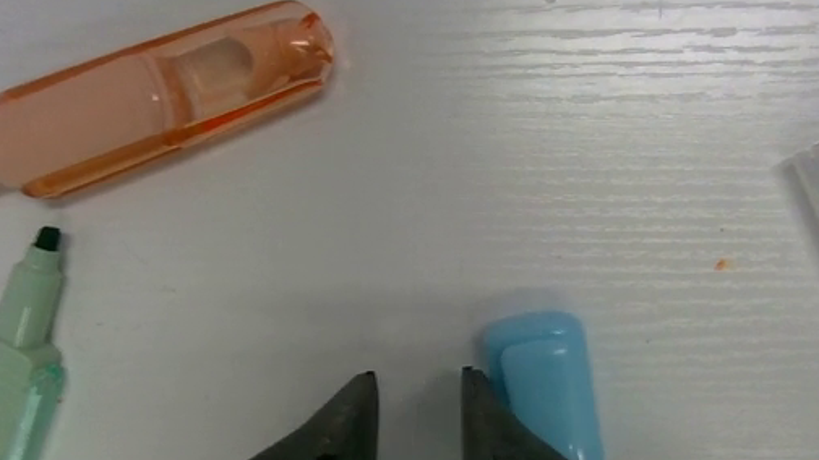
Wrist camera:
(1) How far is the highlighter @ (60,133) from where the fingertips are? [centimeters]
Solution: Around 10.3 centimeters
